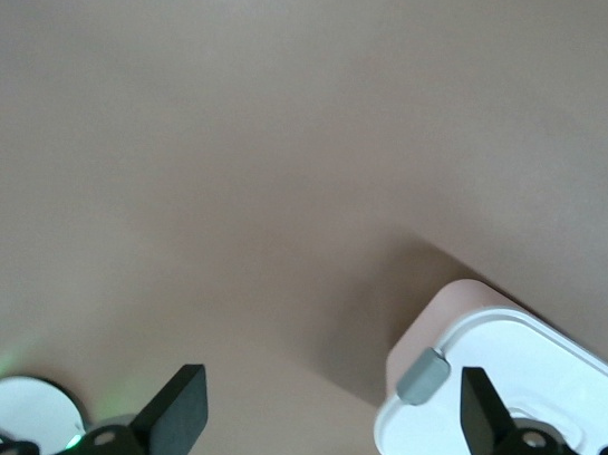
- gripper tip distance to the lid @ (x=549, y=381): 38.8 centimeters
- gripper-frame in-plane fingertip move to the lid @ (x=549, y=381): right by 21.5 centimeters, down by 13.4 centimeters
